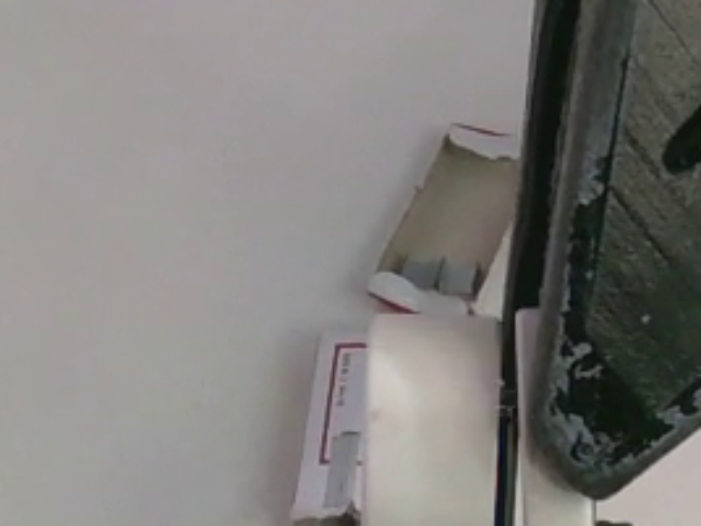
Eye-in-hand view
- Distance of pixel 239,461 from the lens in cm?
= 36.8
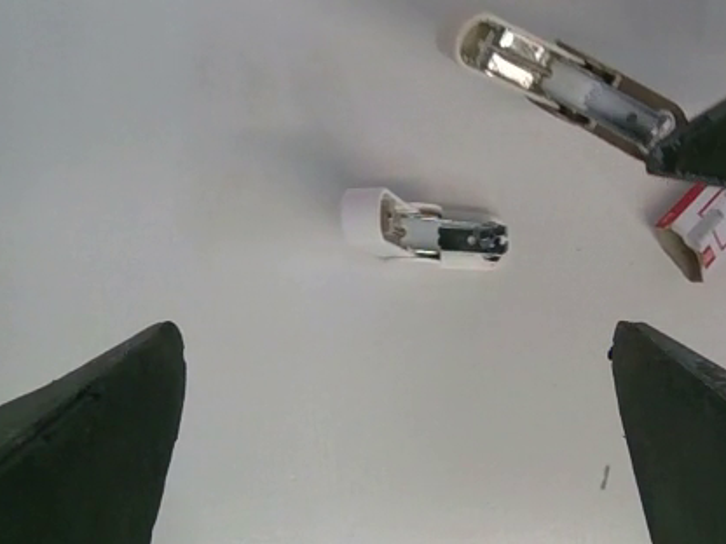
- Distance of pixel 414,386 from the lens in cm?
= 35.1
